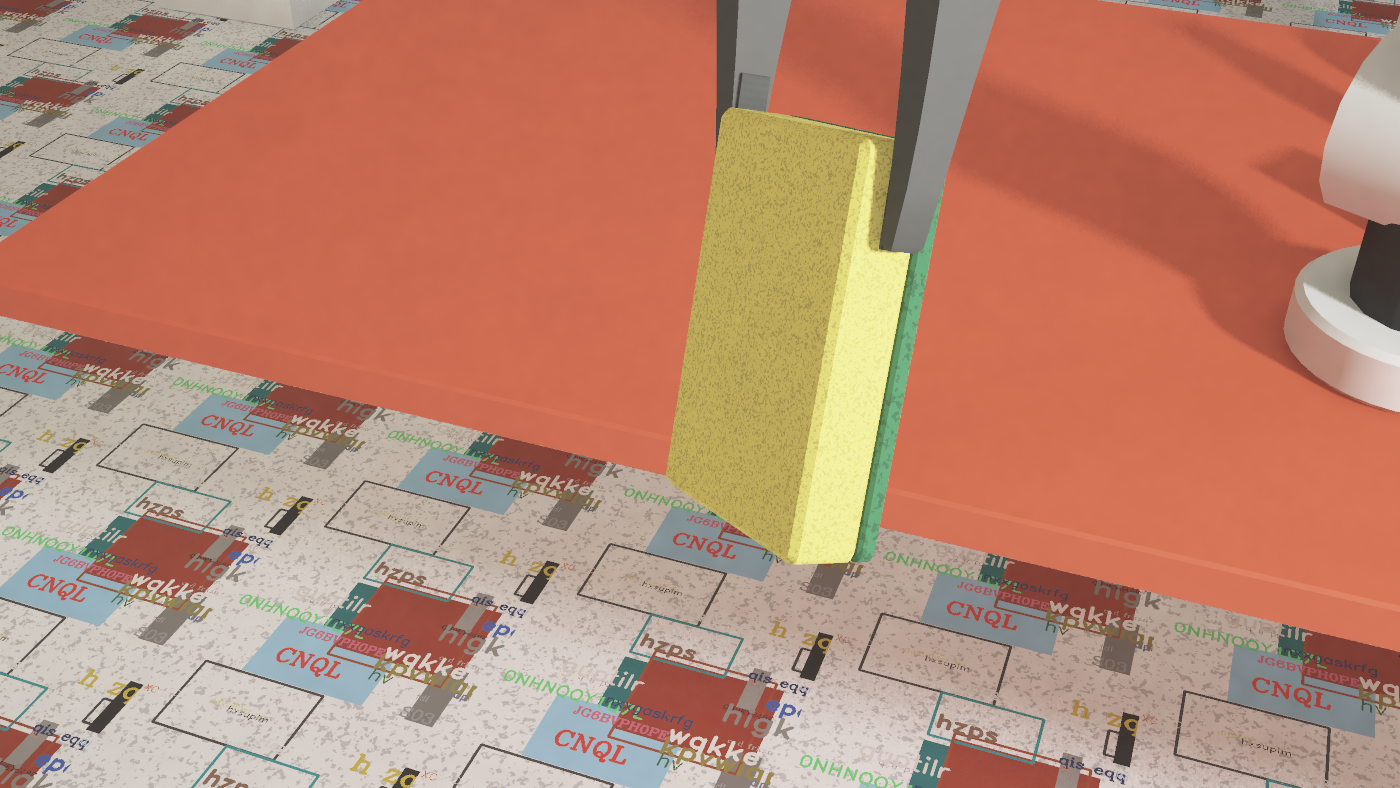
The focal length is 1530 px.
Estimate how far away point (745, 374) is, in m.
0.423
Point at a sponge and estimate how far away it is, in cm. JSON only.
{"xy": [797, 339], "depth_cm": 40.1}
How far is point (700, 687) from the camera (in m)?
1.612
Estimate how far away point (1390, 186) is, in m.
0.787
